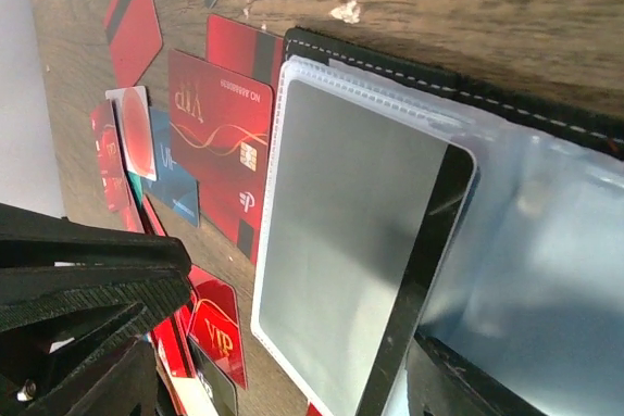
To place the red credit card seen at 238,47 at the red VIP card seen at 132,27, which direction across the image would it travel, left or right? Answer: left
The red credit card seen at 238,47 is the goal; which way does the red VIP card seen at 132,27 move relative to the camera: farther or closer? Answer: closer
